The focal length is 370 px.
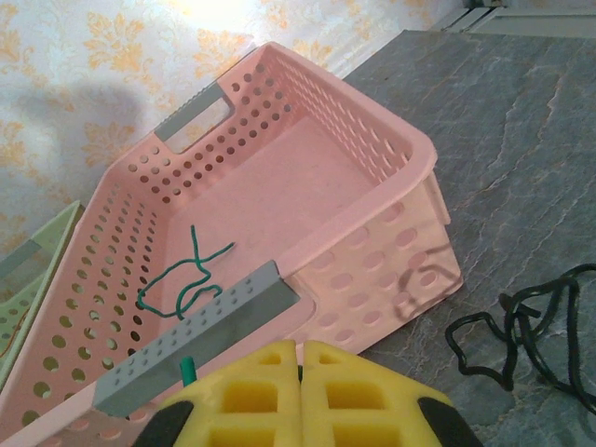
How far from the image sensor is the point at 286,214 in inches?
11.08

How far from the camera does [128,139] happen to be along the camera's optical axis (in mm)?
366

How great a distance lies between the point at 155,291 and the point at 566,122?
0.30m

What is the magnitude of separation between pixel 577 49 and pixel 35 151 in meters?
0.45

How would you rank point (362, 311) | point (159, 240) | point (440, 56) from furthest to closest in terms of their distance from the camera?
point (159, 240) > point (440, 56) > point (362, 311)

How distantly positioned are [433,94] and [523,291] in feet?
0.63

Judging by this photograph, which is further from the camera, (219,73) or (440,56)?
(219,73)

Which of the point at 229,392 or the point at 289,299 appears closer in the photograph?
the point at 229,392

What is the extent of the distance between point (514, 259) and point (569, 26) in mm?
246

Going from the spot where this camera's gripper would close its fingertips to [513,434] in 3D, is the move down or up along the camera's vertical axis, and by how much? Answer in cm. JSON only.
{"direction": "down", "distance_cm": 3.9}

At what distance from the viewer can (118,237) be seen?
1.002 feet

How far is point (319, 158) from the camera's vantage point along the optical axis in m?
0.31

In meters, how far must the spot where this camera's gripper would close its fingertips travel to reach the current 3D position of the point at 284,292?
0.03

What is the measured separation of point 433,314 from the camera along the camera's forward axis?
16.9cm

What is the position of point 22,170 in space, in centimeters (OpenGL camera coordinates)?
(-26.9, 4.8, -34.7)

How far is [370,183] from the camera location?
0.819 ft

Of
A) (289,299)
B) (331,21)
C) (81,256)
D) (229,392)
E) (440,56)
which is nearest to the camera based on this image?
(229,392)

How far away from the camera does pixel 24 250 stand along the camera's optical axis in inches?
13.61

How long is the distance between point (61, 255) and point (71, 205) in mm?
97

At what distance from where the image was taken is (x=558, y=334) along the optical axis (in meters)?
0.14

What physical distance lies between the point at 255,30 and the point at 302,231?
22.8 cm

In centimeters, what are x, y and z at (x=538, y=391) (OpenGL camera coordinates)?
(8.5, -6.1, -12.9)

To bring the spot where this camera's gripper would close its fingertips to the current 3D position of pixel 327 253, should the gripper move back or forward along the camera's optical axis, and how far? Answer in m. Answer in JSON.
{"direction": "forward", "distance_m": 0.028}

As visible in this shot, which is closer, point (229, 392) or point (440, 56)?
point (229, 392)

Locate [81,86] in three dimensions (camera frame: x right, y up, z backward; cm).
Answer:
(-20.3, 12.4, -33.3)

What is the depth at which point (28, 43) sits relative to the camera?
1.005 feet

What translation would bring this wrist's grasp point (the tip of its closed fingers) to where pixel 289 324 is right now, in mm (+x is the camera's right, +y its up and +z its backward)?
(-5, -6, -49)
